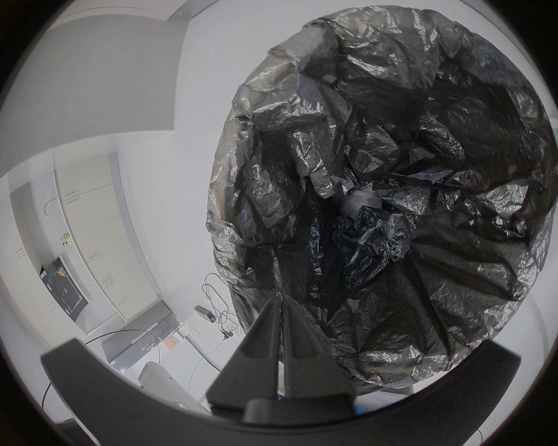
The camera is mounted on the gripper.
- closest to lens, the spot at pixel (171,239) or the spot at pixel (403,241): spot at pixel (403,241)
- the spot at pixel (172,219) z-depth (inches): 27.2
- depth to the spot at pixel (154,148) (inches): 22.1
